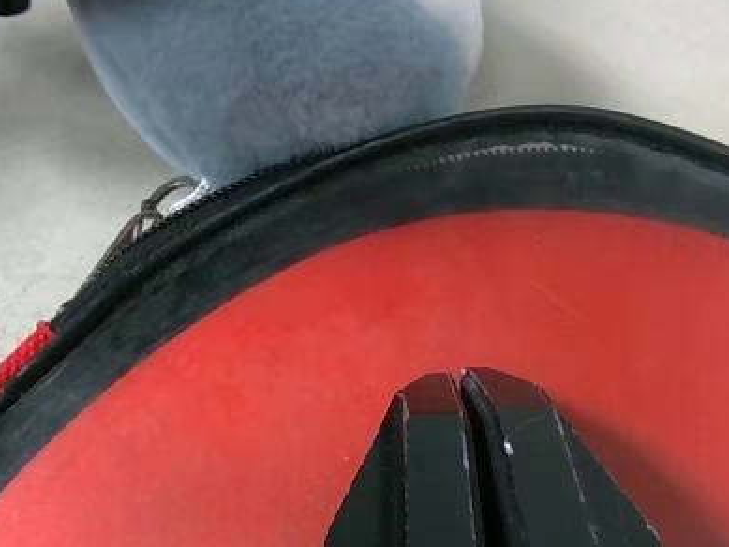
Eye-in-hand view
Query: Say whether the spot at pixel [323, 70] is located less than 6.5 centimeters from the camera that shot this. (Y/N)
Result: N.
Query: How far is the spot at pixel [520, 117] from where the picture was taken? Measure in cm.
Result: The depth is 13.0 centimeters.
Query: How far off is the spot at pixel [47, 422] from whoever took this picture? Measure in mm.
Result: Close to 114 millimeters.
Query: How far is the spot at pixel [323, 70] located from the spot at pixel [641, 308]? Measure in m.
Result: It's about 0.066 meters.
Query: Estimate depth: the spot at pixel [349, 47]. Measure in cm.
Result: About 12.8 centimeters.
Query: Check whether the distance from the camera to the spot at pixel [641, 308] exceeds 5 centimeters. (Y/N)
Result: Y.
